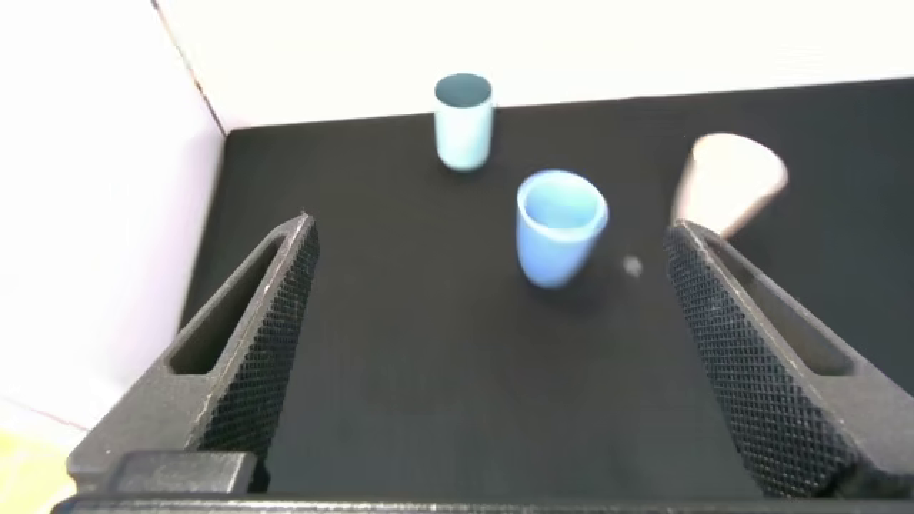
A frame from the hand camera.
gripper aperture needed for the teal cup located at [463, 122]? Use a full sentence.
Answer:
For the teal cup located at [463, 122], the width is 6.7 cm.
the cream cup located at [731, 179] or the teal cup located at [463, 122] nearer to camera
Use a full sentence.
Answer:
Between the cream cup located at [731, 179] and the teal cup located at [463, 122], the one more in the foreground is the cream cup.
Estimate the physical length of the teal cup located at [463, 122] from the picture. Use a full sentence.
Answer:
The estimated length of the teal cup located at [463, 122] is 11.5 cm.
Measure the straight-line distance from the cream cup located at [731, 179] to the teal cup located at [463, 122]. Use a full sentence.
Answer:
The teal cup located at [463, 122] lies at a distance from the cream cup located at [731, 179] of about 27.2 cm.
